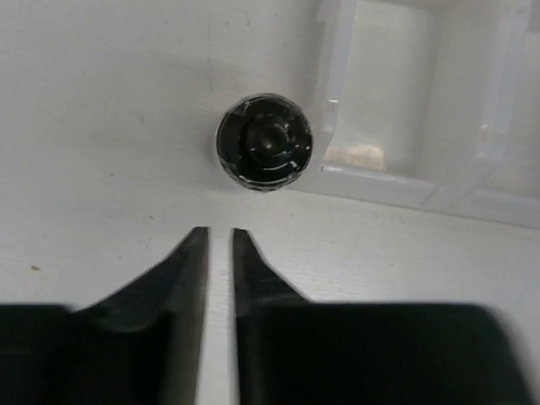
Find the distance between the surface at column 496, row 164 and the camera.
Approximately 30.2 centimeters.

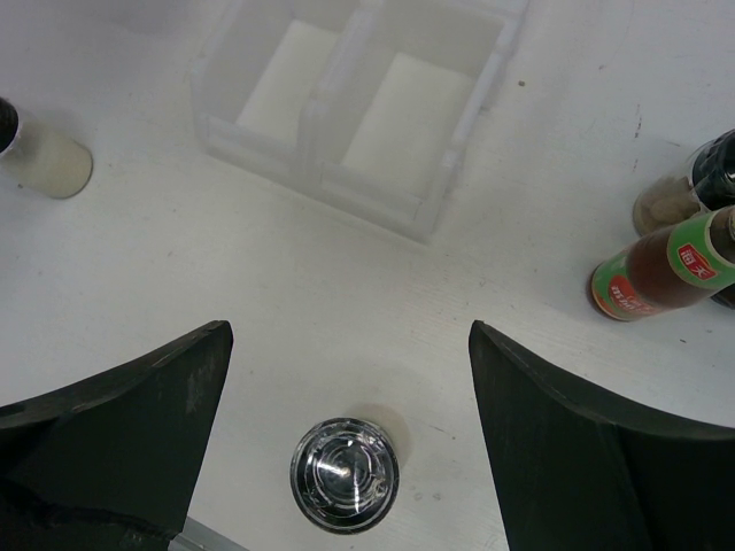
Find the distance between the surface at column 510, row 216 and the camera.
Approximately 40.0 centimeters.

